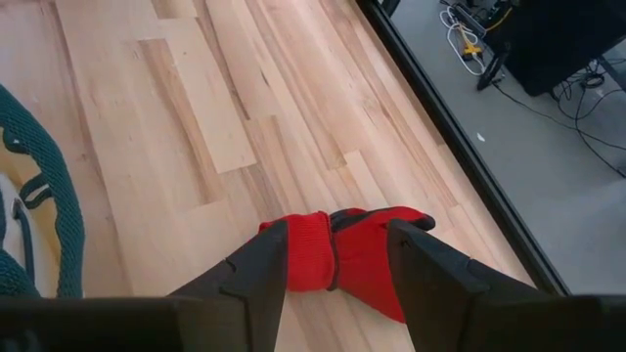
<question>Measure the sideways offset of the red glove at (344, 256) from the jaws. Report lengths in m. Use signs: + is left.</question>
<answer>-0.018</answer>
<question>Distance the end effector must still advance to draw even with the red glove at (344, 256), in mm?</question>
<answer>129</answer>
